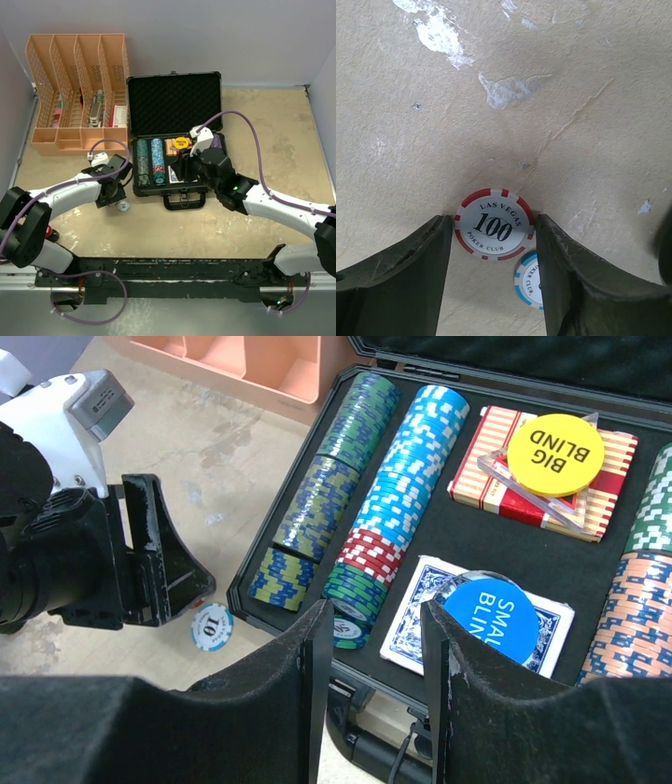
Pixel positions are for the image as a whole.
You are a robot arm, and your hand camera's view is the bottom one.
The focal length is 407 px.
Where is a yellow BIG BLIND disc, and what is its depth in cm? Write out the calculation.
Pixel: (551, 454)
Edge pixels: (507, 455), (604, 455)
Size in pixels = 604 - 507 = 97 px
True size: about 5.0 cm
Distance = focal length * true size / size in pixels = 407 * 5.0 / 97 = 21.0 cm
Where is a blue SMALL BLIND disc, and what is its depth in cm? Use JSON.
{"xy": [491, 616], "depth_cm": 20.9}
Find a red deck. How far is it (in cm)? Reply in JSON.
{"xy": [469, 474], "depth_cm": 24.8}
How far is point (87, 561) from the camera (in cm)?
23.7
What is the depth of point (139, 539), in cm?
26.2
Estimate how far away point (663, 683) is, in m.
0.034
